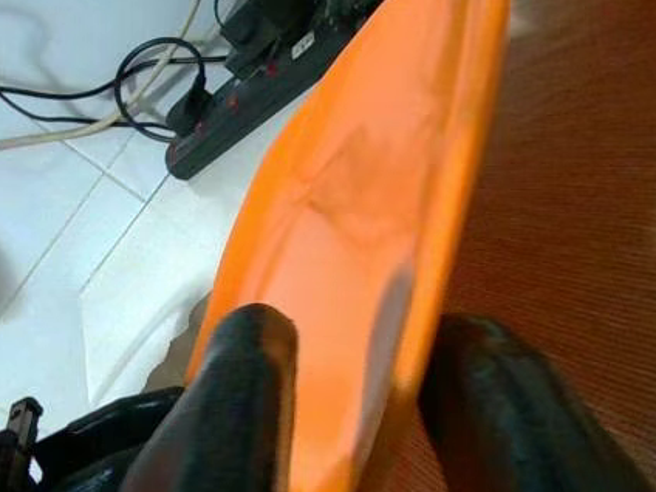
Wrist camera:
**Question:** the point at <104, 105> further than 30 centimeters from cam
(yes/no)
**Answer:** yes

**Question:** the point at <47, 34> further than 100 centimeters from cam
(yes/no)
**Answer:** no

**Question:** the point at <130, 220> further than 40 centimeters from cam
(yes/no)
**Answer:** yes

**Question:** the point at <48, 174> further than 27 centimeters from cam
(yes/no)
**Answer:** yes

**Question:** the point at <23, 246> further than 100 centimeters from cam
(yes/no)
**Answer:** no

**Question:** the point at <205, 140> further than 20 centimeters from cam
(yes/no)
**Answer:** yes

